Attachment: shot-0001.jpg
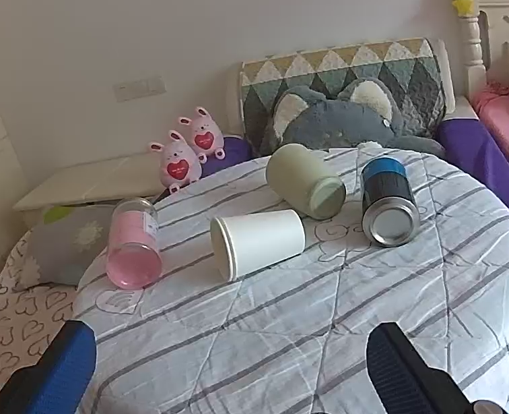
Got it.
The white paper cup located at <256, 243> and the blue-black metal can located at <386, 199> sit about 0.145 metres from each other.
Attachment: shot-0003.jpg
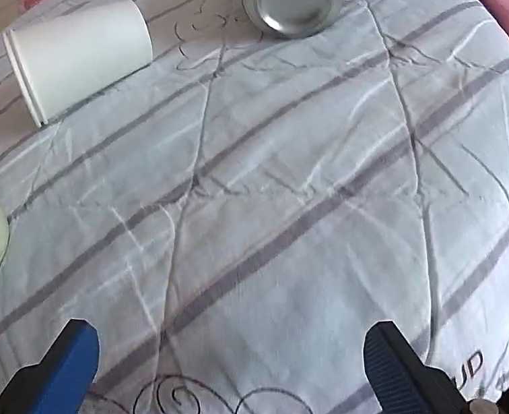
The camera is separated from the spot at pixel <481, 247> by 0.158 metres.
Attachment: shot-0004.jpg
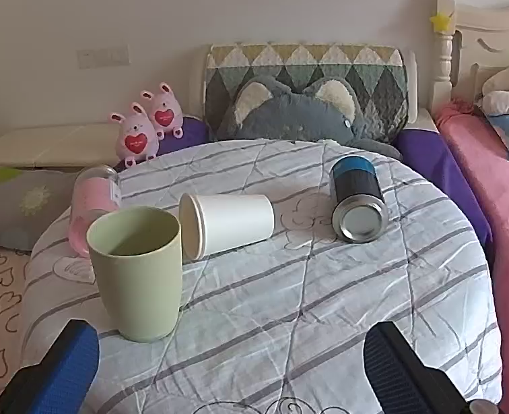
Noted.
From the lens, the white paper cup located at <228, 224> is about 0.434 metres away.
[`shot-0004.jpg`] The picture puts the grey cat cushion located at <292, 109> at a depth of 1.173 metres.
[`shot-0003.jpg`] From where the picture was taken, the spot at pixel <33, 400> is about 0.073 metres away.
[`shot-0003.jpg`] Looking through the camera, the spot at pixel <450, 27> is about 0.244 metres away.
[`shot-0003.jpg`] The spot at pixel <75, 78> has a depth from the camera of 0.238 metres.
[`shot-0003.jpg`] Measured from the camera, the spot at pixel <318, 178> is 0.185 metres away.
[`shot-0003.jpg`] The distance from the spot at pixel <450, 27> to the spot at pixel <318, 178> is 0.166 metres.
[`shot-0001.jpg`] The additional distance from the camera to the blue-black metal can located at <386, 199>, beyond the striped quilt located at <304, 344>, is 0.077 metres.
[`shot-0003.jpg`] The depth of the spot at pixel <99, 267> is 0.179 metres.
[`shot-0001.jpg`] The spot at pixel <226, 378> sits 0.335 metres from the camera.
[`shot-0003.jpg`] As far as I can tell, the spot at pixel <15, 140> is 0.259 metres from the camera.
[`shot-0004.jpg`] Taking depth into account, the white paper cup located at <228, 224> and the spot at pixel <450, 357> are 0.258 metres apart.
